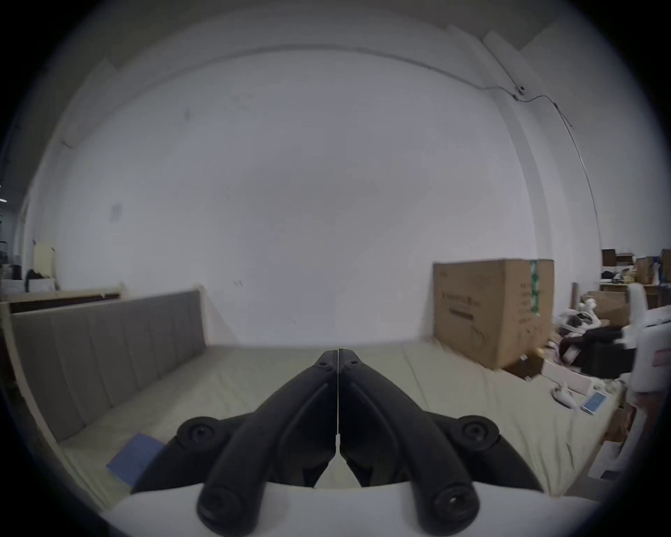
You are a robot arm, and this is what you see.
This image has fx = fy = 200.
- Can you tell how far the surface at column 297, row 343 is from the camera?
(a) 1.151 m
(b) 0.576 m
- a
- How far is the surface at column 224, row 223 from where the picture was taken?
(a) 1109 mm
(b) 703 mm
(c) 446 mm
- a
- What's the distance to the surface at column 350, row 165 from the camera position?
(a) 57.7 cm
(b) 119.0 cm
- b
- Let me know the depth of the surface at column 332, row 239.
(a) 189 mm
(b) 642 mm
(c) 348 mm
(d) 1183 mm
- d
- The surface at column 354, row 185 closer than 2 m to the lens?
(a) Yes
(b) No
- a
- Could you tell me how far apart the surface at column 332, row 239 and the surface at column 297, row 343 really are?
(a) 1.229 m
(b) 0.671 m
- b
